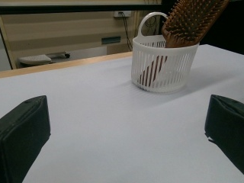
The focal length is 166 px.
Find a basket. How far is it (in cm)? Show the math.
Pixel: (161, 65)
Opposite edges: (133, 44), (191, 64)
Size in the image = sqrt((191 - 133)**2 + (64 - 44)**2) = 61 px
Actual size ~ 12.1 cm
Depth = focal length * actual size / size in the image = 166 * 12.1 / 61 = 32.9 cm
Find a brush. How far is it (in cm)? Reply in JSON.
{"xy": [190, 20], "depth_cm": 31.1}
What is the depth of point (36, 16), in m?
1.225
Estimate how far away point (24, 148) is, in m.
0.068
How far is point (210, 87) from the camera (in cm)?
36.1
